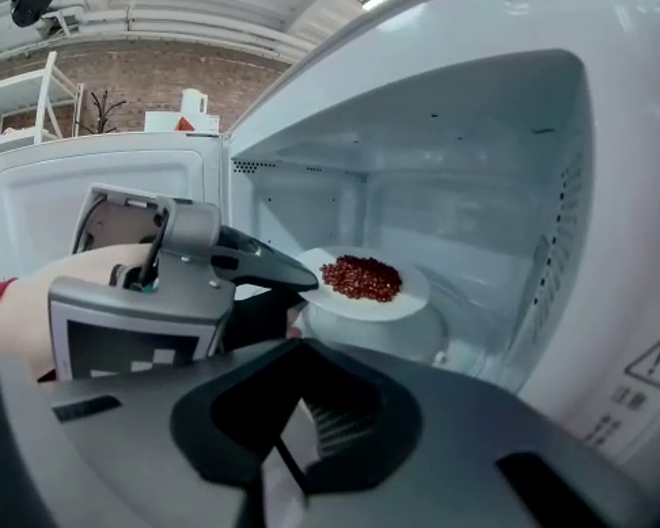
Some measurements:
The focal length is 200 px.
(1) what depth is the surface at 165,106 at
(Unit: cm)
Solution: 105.0 centimetres
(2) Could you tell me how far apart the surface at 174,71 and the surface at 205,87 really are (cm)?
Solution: 32.7 centimetres
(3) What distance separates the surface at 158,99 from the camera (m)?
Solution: 0.990 metres
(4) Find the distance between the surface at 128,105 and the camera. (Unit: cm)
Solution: 85.2 centimetres
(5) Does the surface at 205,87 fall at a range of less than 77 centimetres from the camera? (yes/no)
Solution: no
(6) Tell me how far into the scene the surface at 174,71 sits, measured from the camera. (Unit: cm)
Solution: 96.0 centimetres
